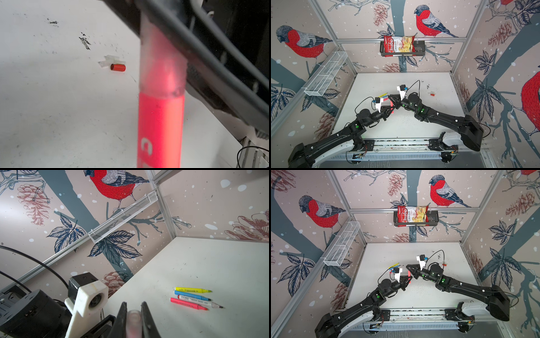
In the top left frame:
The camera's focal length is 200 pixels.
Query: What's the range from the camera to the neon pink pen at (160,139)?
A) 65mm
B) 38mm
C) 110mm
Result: A
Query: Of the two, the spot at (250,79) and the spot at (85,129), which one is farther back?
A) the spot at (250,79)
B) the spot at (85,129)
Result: B
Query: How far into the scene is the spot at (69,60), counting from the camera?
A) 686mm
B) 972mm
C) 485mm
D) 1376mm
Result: C
